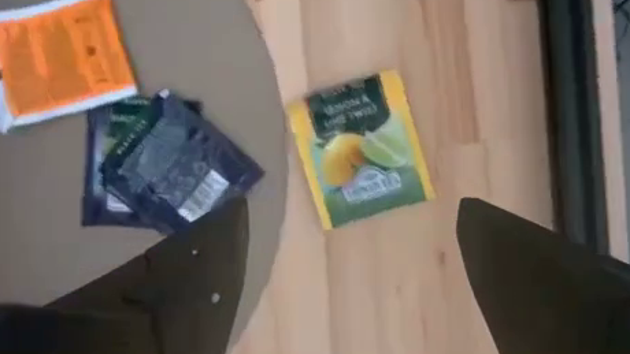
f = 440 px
Operator: Putting the dark packet at pixel 175,170 into the spot the yellow-green packet at pixel 352,125 currently occupies means moving it which way in the image, left or right?
Robot: right
Operator: If this image were displayed normally, would the dark packet at pixel 175,170 show up on the left or right half?
Robot: left
